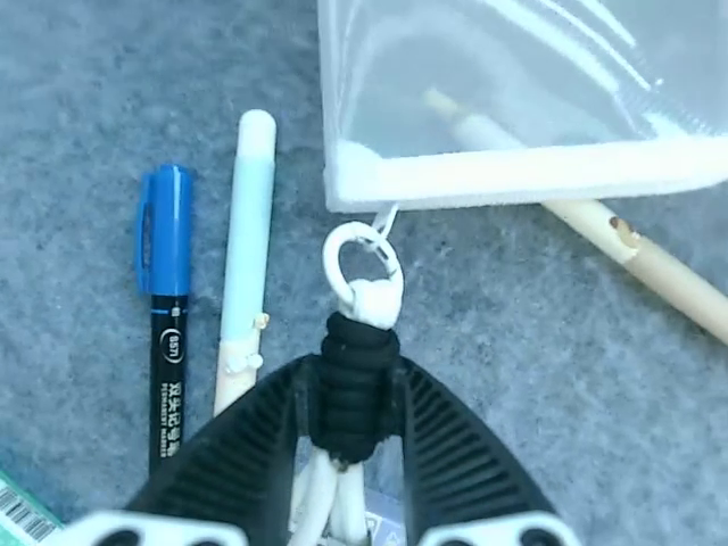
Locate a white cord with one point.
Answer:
[370, 300]

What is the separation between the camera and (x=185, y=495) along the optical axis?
0.266ft

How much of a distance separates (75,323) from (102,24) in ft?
0.32

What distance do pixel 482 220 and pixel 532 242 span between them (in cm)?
1.7

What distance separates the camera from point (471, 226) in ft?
0.53

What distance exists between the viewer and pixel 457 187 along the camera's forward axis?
144 millimetres

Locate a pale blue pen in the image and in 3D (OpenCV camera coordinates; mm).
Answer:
[245,251], at (-41, -7, 159)

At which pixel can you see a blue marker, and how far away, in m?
(165, 233), 0.160 m

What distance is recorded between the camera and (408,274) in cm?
16.4

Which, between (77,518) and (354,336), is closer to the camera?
(354,336)

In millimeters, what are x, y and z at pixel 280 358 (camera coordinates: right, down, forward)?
(-32, 28, 168)

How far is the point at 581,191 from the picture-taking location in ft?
0.48

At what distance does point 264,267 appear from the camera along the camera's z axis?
16.3cm

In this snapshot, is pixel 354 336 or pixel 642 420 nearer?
pixel 354 336

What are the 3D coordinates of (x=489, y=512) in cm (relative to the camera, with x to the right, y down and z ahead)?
(1.7, 3.7, 7.9)

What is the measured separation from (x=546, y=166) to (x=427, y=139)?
38 mm

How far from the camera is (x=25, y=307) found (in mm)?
174

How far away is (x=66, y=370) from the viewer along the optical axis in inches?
6.84

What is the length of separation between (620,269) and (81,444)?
18.6cm

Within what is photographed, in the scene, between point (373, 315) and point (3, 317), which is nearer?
point (373, 315)
